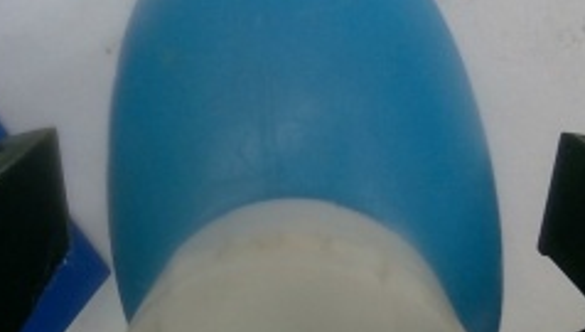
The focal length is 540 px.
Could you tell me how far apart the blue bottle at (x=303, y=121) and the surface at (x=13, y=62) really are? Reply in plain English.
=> Best guess: 21.6 cm.
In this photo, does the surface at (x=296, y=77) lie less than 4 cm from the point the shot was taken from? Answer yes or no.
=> no
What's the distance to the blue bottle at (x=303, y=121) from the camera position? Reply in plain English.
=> About 5.2 cm from the camera.
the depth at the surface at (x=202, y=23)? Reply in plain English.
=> Estimated at 6.4 cm.
